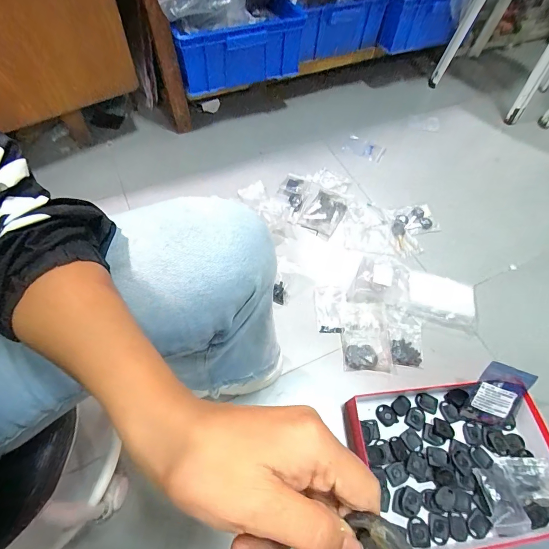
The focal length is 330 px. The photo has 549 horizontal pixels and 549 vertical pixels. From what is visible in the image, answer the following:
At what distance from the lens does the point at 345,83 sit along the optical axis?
1.136 metres

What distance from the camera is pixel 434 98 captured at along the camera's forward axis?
3.738 feet

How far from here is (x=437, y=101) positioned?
1.140m

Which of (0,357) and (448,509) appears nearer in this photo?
(0,357)

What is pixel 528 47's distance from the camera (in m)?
1.373

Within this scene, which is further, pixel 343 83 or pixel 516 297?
pixel 343 83

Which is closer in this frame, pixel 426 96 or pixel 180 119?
pixel 180 119

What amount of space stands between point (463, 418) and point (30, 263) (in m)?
0.698

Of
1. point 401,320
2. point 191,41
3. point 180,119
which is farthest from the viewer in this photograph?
point 180,119

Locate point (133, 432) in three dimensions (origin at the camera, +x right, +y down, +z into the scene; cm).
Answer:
(-6.6, 7.5, 15.6)

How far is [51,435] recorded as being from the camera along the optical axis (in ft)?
1.202

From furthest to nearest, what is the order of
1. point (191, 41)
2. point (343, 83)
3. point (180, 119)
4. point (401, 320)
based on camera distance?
point (343, 83)
point (180, 119)
point (191, 41)
point (401, 320)

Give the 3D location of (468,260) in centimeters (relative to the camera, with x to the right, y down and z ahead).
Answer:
(46.7, -3.4, 79.5)

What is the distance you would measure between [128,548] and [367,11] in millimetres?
1316

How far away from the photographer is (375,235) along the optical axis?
2.649ft

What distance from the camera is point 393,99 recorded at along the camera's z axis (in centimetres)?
116.5

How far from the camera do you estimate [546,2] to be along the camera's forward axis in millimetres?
1174

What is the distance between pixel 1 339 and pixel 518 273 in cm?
96.0

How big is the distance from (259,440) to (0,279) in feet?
0.567

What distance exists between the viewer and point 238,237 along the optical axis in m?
0.242

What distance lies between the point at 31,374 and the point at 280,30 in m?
0.861

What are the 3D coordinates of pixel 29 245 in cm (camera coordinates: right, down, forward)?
(-14.2, -1.7, 19.2)

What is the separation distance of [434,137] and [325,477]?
1.086m
